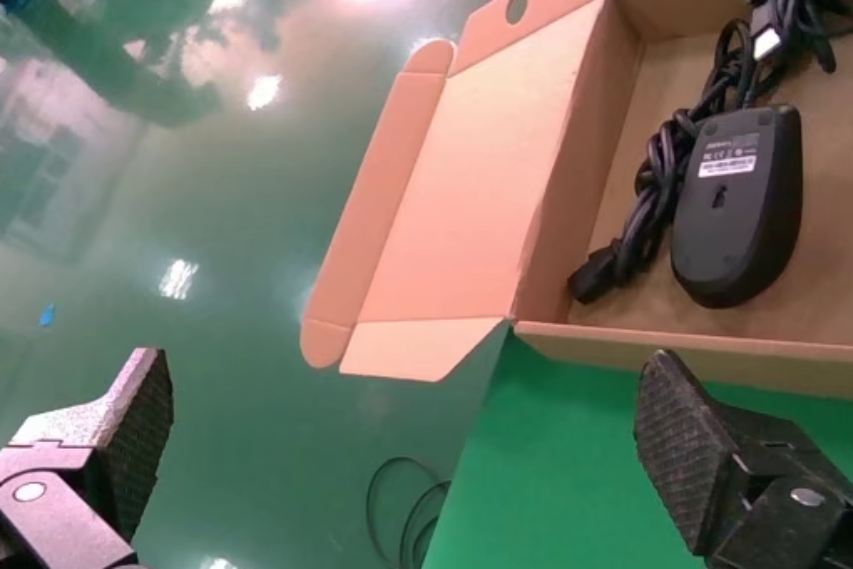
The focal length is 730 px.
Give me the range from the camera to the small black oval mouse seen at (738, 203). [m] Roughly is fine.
It's 0.37 meters away.

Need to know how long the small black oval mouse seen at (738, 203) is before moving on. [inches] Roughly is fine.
Probably 4 inches.

